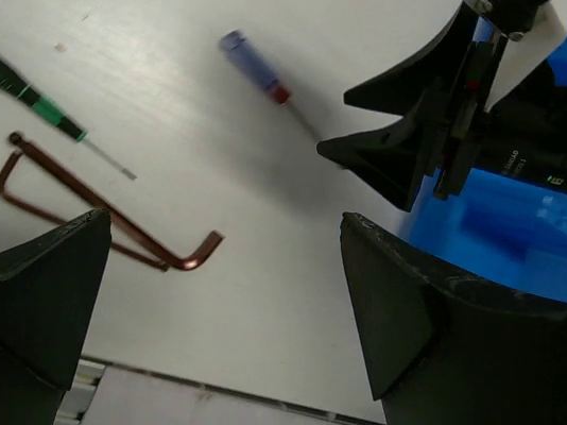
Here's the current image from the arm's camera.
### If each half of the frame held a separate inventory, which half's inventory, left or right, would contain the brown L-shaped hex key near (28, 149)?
Left.

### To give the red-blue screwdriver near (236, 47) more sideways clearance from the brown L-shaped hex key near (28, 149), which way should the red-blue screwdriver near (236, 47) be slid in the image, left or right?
Right.

